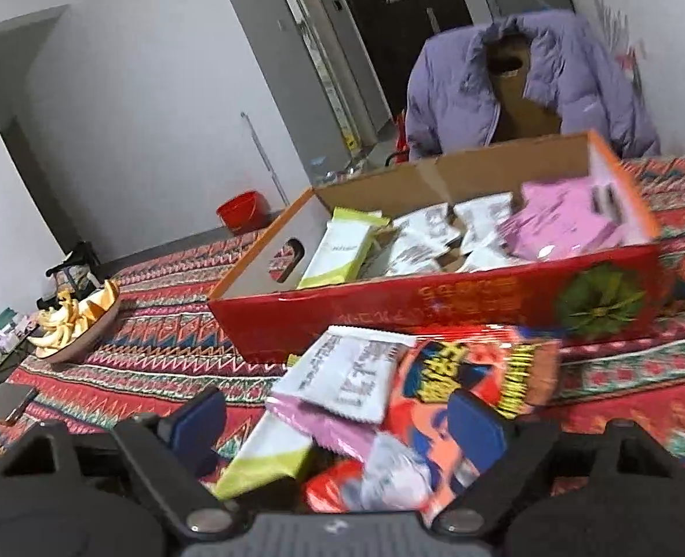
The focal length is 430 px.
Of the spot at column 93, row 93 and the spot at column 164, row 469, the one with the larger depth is the spot at column 93, row 93.
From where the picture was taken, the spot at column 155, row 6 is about 231 centimetres away.
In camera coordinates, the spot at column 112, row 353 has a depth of 49 centimetres.
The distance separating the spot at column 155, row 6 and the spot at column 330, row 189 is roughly 283 centimetres.
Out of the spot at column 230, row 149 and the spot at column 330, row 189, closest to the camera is the spot at column 330, row 189.
